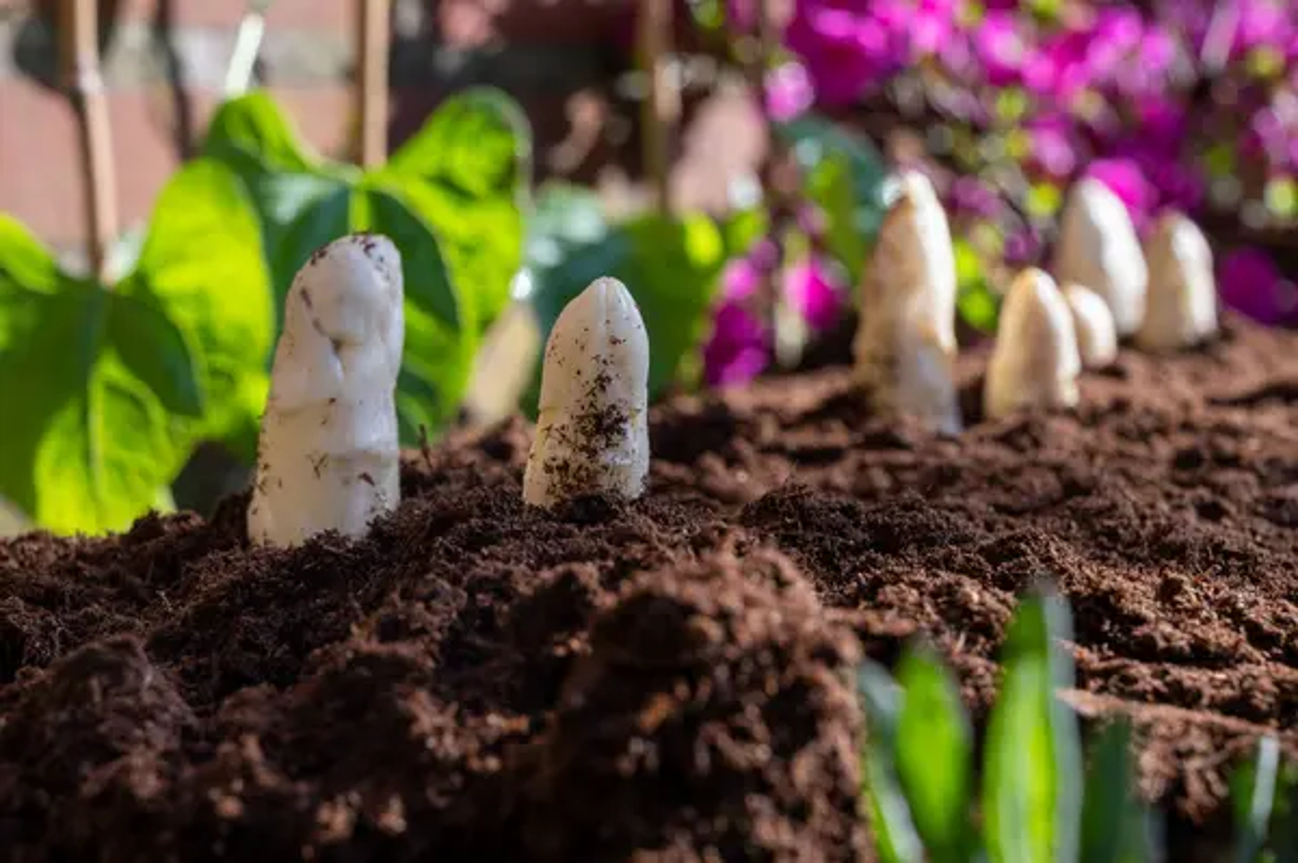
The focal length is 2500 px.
<question>Any idea how far the heart-shaped green leaf at (x=210, y=293) is from the white asparagus spear at (x=334, y=399)? [centimeters]</question>
<answer>about 12.5 centimetres</answer>
<question>What depth does the camera see the heart-shaped green leaf at (x=210, y=293) at? [centimeters]</question>
<answer>about 48.4 centimetres</answer>
<question>the depth at the white asparagus spear at (x=334, y=399)? [centimeters]</question>
<answer>about 36.7 centimetres</answer>
<question>Give me the range from the camera to pixel (x=974, y=316). [centimeters]</question>
<answer>about 60.2 centimetres</answer>
<question>Which lies at a shorter distance from the camera: pixel (x=931, y=295) or pixel (x=377, y=561)?</question>
<answer>pixel (x=377, y=561)</answer>
